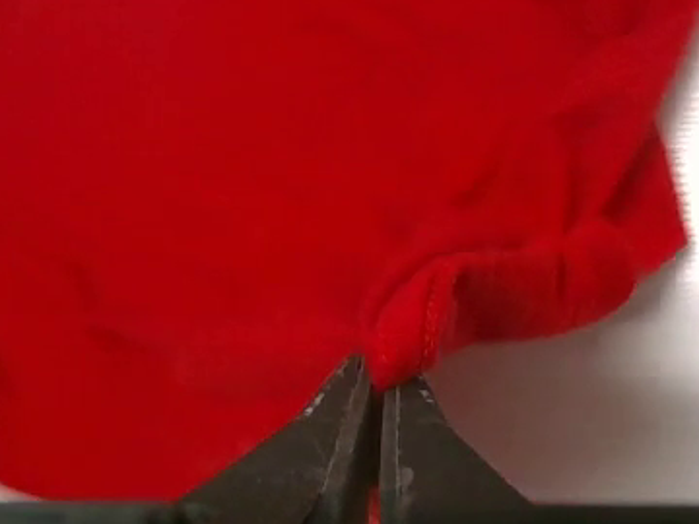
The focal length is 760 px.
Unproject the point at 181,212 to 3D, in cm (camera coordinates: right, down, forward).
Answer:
(-8.2, -2.4, 38.2)

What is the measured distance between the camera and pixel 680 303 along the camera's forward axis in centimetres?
30.7

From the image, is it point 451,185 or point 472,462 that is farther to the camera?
point 451,185

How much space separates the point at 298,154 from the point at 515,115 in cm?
10.4

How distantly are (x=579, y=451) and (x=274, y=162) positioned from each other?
19.3 cm

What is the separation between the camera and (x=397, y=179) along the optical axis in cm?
33.9

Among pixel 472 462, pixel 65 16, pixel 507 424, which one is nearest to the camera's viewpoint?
pixel 472 462

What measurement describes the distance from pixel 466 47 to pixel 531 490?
0.658 ft

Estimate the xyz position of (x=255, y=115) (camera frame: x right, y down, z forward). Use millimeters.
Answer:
(-45, -71, 379)

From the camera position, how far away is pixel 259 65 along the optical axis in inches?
15.20

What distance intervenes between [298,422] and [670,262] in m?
0.249

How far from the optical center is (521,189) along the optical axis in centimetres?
30.7

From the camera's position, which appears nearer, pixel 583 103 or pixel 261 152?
pixel 583 103

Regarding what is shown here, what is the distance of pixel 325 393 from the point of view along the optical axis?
0.397 feet

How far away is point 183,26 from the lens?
41.2 centimetres

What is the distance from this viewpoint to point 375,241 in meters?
0.335

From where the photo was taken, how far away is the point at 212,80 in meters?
0.395

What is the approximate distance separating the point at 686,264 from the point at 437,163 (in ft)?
0.372

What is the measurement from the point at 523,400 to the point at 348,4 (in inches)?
8.13

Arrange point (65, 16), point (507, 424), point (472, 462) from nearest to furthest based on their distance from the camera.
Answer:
point (472, 462)
point (507, 424)
point (65, 16)

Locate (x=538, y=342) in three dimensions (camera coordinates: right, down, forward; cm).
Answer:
(8.5, 3.6, 33.3)

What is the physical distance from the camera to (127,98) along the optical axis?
16.38 inches

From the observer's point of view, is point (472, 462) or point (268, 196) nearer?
point (472, 462)
